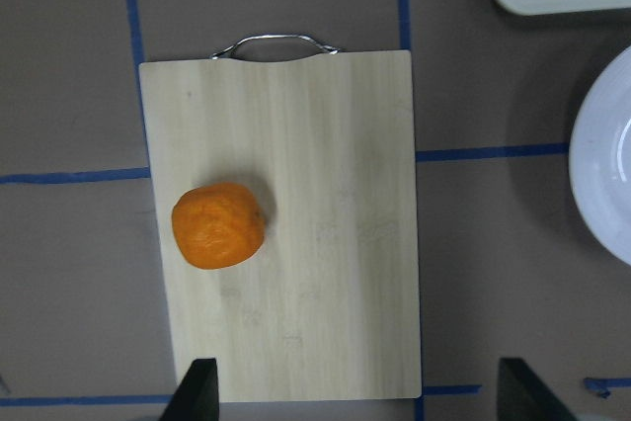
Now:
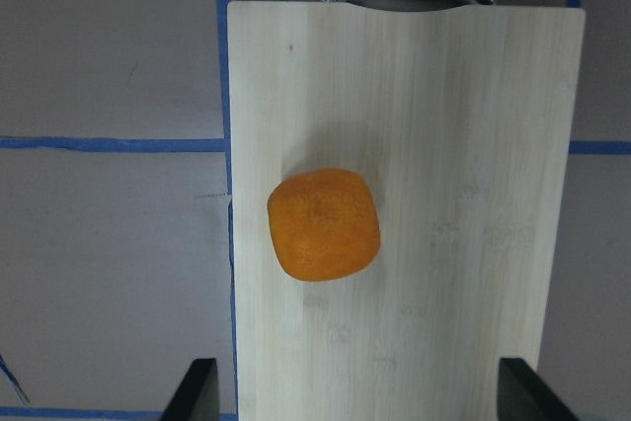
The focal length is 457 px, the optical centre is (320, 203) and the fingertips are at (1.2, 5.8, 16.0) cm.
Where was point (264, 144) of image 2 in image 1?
[176, 166]
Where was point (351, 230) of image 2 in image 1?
[229, 225]
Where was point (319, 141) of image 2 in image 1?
[219, 164]
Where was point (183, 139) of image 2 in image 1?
[118, 169]
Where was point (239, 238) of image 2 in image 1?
[164, 244]
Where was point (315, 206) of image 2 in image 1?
[201, 209]
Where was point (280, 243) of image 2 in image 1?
[179, 239]
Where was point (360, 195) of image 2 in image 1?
[238, 199]
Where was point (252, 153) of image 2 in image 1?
[167, 174]
